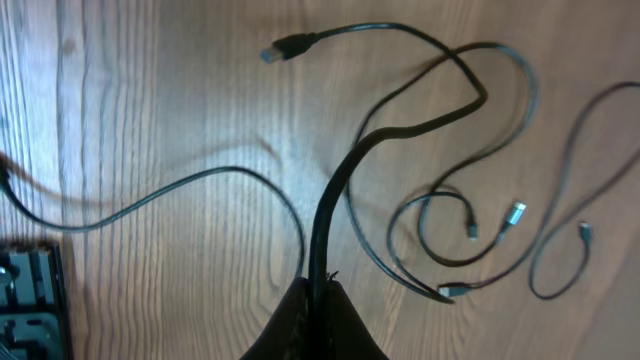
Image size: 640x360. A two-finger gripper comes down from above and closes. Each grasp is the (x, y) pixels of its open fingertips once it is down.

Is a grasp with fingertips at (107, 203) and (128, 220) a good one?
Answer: Yes

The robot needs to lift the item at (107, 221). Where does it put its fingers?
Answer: [[124, 189], [146, 212]]

